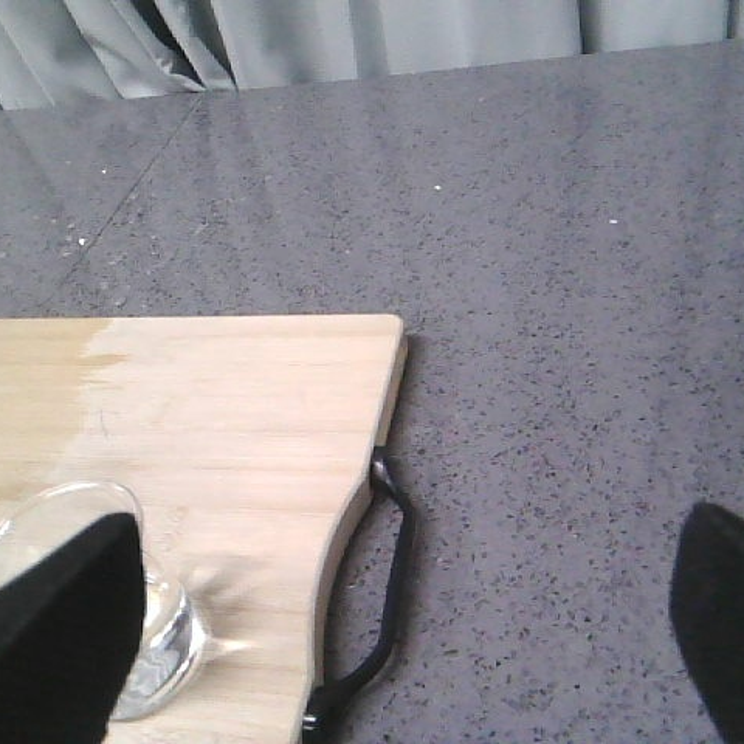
From the wrist camera view, how far is the black strap handle @ x=330, y=698 from the fingertips, in meters?
=> 0.136
